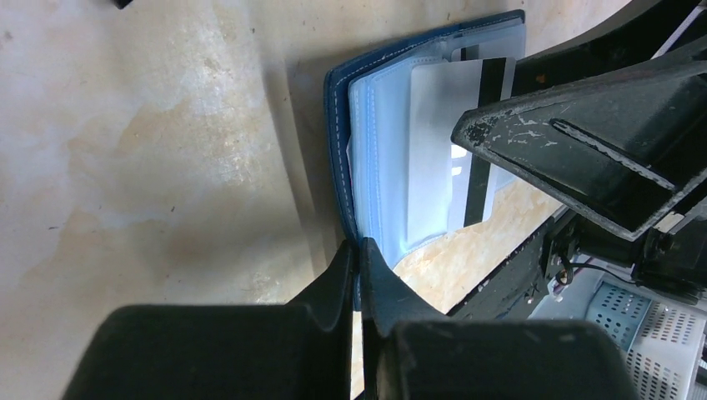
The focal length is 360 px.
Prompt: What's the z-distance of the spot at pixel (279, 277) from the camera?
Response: Estimated at 14 cm.

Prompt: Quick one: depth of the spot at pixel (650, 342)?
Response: Estimated at 64 cm.

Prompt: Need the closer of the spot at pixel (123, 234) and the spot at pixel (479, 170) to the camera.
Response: The spot at pixel (123, 234) sits closer.

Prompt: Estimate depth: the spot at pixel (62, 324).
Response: About 10 cm.

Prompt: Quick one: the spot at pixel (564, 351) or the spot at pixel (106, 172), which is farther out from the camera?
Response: My answer is the spot at pixel (106, 172).

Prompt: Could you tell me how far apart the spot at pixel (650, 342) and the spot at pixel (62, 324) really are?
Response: Looks like 85 cm.

